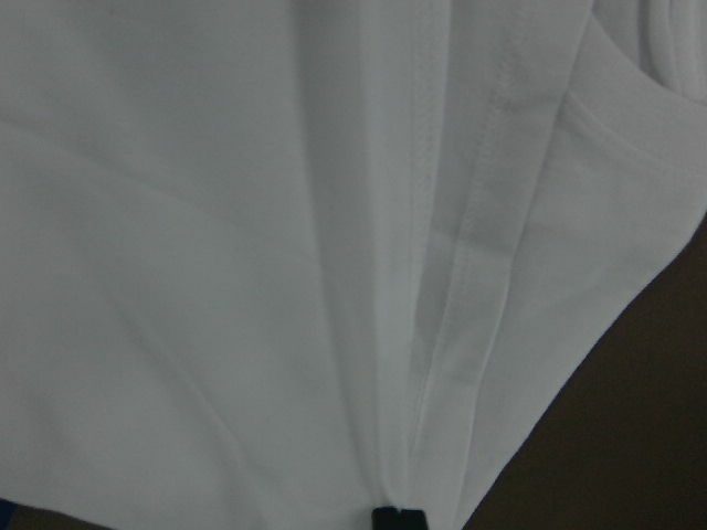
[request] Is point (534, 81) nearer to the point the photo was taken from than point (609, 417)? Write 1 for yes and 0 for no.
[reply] 1
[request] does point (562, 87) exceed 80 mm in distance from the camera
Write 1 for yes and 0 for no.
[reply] 1
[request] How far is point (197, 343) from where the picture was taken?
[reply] Maybe 181 mm.
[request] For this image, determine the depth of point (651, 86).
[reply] I'd estimate 171 mm.
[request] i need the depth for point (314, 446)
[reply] It's about 178 mm away.
